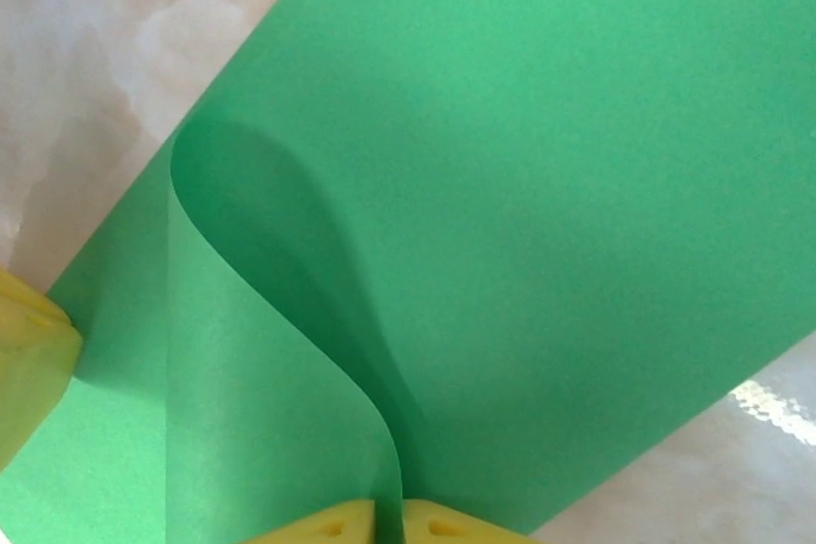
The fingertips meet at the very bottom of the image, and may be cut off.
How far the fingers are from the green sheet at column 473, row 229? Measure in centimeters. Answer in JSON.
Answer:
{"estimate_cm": 5.1}
